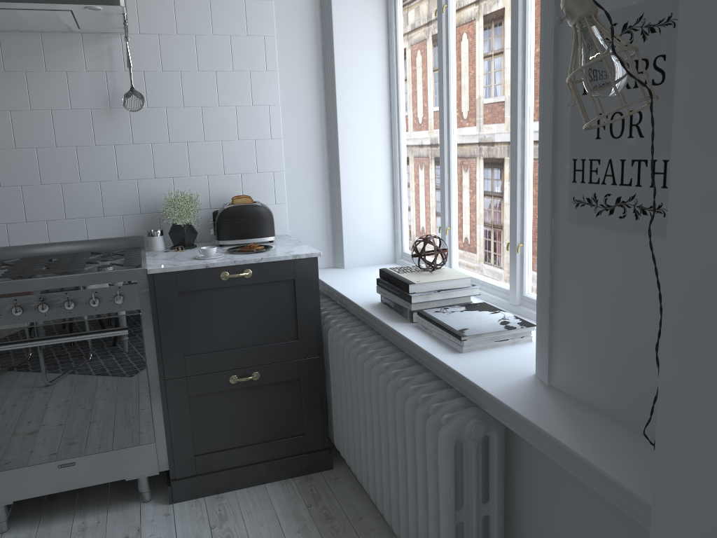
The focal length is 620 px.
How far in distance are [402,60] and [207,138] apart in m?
1.06

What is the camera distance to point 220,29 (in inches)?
118

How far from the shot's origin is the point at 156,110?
2.97m

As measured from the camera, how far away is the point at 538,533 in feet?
5.88

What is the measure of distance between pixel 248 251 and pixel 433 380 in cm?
113

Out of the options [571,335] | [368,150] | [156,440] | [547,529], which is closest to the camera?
[571,335]

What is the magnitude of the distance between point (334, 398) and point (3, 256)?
1648mm

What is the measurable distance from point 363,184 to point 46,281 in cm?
160

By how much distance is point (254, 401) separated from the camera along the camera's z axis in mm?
2745

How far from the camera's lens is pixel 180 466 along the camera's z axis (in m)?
2.67

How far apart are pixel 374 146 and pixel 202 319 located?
51.9 inches

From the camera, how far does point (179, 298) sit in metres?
2.56

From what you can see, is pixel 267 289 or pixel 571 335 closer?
pixel 571 335

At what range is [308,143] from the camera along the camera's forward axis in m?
3.24

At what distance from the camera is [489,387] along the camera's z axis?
1654 mm

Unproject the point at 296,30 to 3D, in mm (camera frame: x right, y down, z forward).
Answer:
(-312, -1200, 3126)

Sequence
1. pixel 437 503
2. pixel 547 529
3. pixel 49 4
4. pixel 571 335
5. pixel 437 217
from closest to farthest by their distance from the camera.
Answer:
pixel 571 335
pixel 547 529
pixel 437 503
pixel 49 4
pixel 437 217

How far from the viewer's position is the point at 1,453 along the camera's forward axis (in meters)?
2.43

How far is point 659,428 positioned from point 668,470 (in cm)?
7

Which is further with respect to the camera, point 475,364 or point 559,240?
point 475,364

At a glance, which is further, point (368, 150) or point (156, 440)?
point (368, 150)

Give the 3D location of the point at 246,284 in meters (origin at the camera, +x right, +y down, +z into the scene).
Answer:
(-0.48, 0.07, 2.64)

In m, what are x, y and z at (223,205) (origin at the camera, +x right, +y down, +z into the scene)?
(-0.66, -0.31, 3.03)
